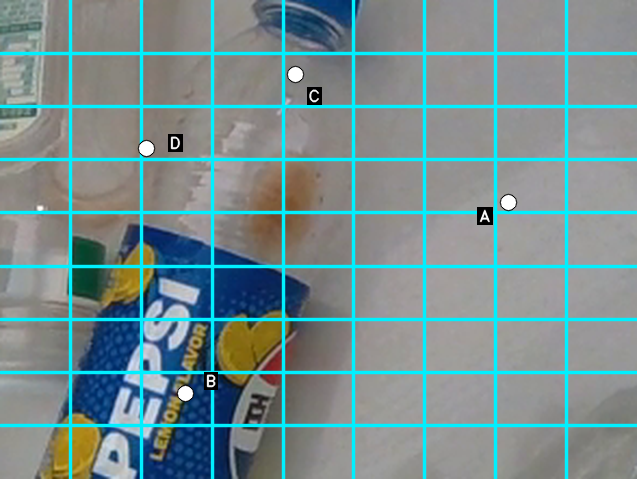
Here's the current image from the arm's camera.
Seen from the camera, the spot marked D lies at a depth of 30 centimeters.
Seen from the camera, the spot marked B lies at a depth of 22 centimeters.
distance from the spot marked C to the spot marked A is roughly 8 centimeters
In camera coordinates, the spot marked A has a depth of 27 centimeters.
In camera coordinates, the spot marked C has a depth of 25 centimeters.
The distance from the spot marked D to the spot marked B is 11 centimeters.
